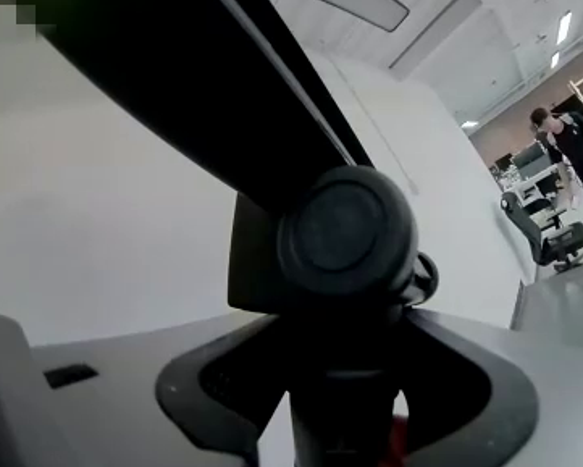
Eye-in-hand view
3D dist the spot at (x=459, y=70) to the spot at (x=480, y=36): 0.71 m.
3D dist the spot at (x=406, y=70) to the spot at (x=435, y=102): 0.76 m.
3D dist the spot at (x=443, y=251) to the spot at (x=433, y=218): 0.22 m.
the spot at (x=435, y=102) distance to camera: 2.34 m.
the spot at (x=459, y=70)-the spot at (x=433, y=218) closer to camera: The spot at (x=433, y=218).
camera depth of the spot at (x=562, y=283): 1.27 m.
which farther the spot at (x=443, y=251) or the spot at (x=480, y=36): The spot at (x=480, y=36).
depth at the spot at (x=406, y=70): 1.90 m.
